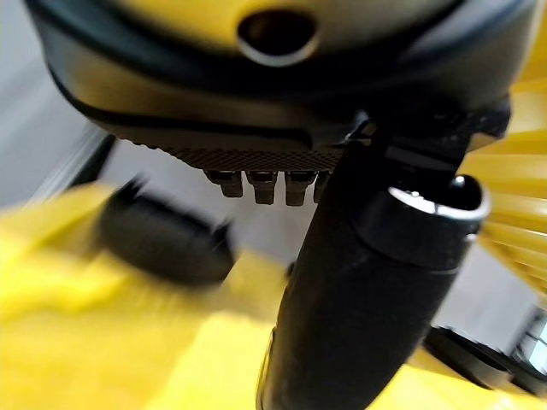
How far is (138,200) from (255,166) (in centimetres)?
19.4

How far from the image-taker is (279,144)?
0.067m

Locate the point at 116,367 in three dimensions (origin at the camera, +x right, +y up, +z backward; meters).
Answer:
(-0.092, -0.082, -0.140)

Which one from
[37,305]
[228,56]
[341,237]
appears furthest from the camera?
[37,305]

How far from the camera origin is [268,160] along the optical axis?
0.284ft

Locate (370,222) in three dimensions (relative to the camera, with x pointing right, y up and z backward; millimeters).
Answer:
(21, -2, -64)

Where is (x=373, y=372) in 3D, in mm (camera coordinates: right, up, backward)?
(26, -47, -77)

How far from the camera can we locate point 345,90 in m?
0.049

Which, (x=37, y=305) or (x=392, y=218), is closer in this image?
(x=392, y=218)

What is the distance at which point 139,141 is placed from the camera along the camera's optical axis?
0.220 feet

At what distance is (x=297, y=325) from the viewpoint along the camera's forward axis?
0.272ft

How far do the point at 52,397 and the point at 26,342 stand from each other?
32 mm

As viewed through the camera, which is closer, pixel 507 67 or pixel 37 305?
pixel 507 67

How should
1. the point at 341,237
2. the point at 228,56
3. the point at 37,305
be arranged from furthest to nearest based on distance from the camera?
the point at 37,305
the point at 341,237
the point at 228,56

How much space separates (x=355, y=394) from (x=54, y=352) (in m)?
0.148

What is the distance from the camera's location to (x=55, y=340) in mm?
136

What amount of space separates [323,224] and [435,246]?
1.10 inches

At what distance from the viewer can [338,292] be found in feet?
0.238

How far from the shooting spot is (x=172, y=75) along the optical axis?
0.156 ft

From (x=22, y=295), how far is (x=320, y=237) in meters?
0.183

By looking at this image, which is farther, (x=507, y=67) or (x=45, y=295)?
(x=45, y=295)

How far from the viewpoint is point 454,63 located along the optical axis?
0.047 meters

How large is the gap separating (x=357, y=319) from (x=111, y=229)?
0.233 meters
